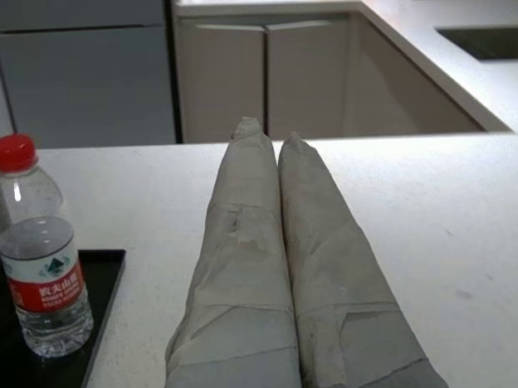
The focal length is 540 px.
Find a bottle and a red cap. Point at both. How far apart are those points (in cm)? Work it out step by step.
Bottle: pixel (30, 220), depth ≈ 43.1 cm
Red cap: pixel (15, 147), depth ≈ 41.1 cm
Offset across the image ≈ 5.8 cm
Depth offset = 43.1 − 41.1 = 2.0 cm
Total distance = √(offset across the image² + depth offset²) = √(5.8² + 2.0²) = 6.1 cm
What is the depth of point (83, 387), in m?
0.461
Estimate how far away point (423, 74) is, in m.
1.352
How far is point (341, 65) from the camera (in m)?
1.950
